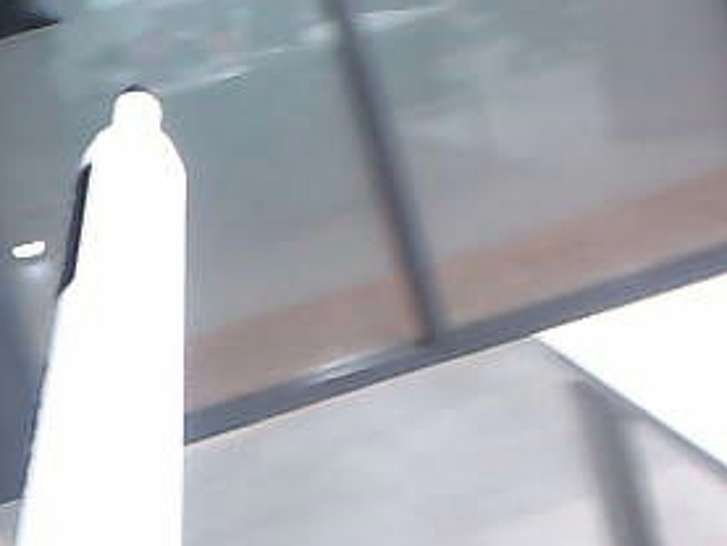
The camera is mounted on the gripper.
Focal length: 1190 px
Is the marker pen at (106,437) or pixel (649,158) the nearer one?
the marker pen at (106,437)

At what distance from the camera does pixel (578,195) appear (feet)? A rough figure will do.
approximately 10 feet

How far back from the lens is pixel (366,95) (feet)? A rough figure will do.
approximately 10 feet

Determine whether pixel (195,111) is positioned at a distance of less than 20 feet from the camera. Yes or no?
yes

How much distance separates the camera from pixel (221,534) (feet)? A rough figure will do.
approximately 8 feet

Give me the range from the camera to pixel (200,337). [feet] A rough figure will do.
approximately 10 feet

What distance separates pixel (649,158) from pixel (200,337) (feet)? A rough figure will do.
approximately 4 feet

